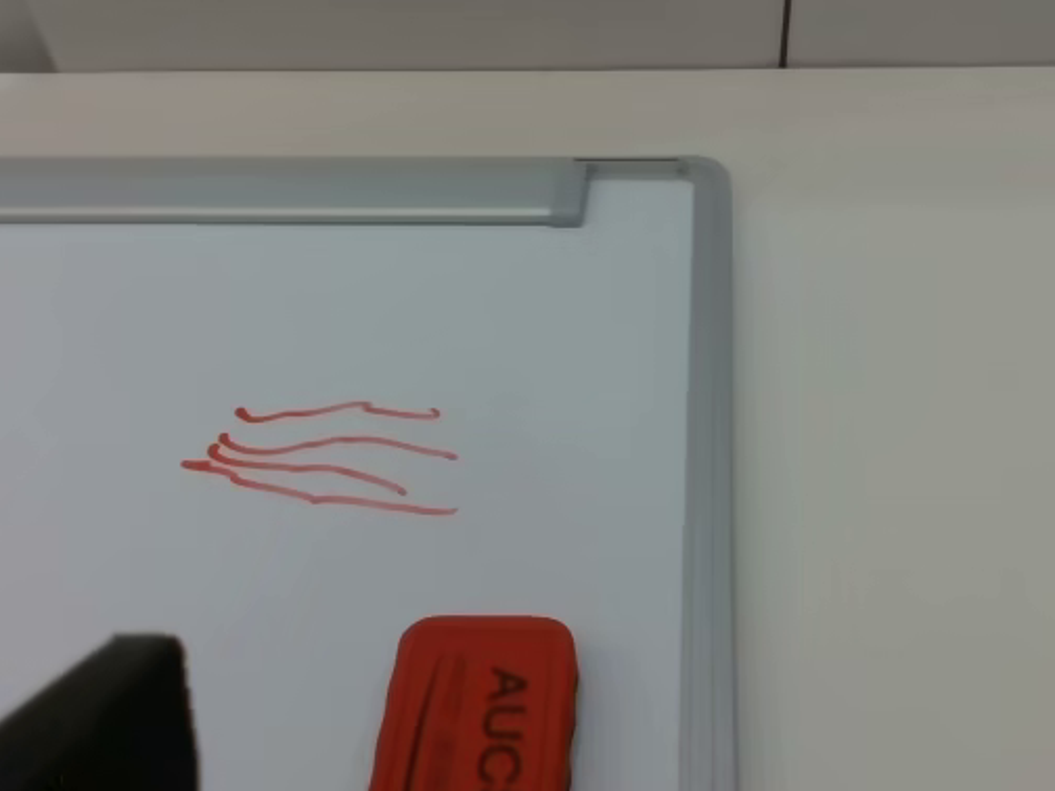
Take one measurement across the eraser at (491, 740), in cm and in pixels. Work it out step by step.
Real span ≈ 5.8 cm
Edge pixels: (379, 732), (571, 747)
Apparent span = √((571 − 379)² + (747 − 732)²) = 193 px
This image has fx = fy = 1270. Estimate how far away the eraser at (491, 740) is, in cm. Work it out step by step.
Depth = focal length × real span ÷ apparent span = 1270 × 5.8 ÷ 193 = 38.2 cm
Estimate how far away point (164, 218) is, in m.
0.608
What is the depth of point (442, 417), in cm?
51.5
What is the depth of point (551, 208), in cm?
60.3
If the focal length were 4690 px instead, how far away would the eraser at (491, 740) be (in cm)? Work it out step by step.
Depth = focal length × real span ÷ apparent span = 4690 × 5.8 ÷ 193 = 140.9 cm
